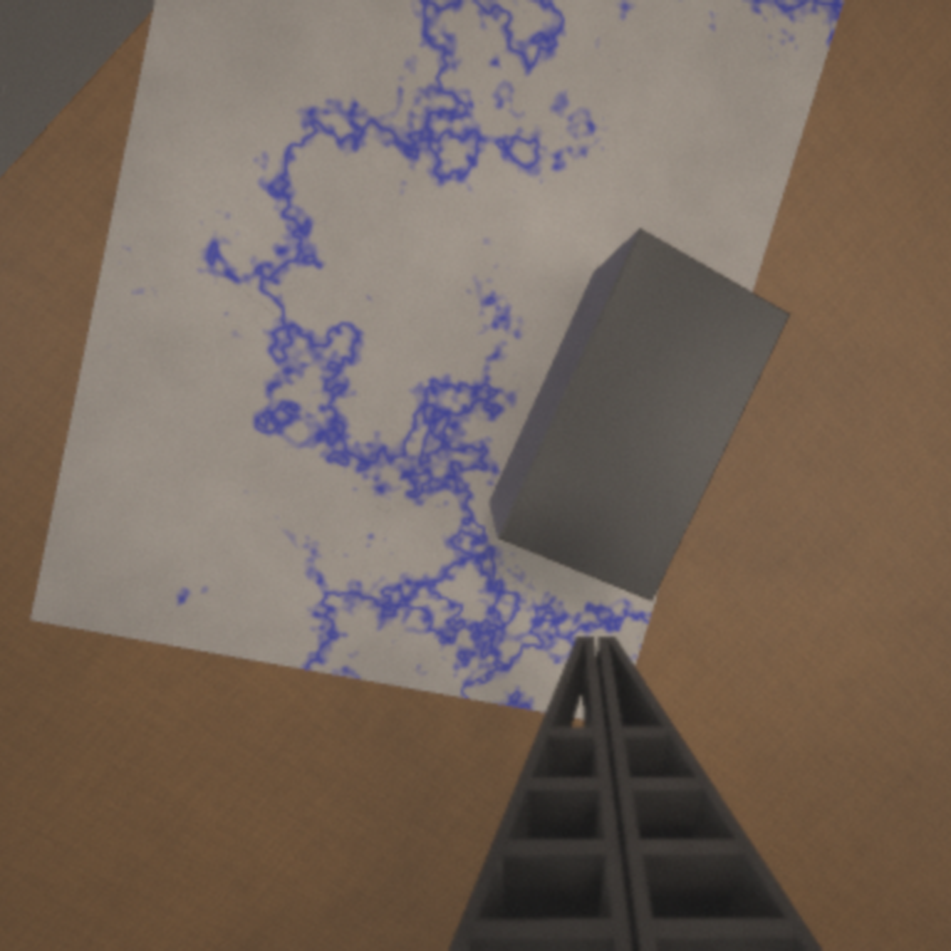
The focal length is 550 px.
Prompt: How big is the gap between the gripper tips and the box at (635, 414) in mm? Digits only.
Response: 68

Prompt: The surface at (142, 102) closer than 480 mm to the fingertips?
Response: Yes.

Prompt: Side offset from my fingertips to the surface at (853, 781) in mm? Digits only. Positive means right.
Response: +126

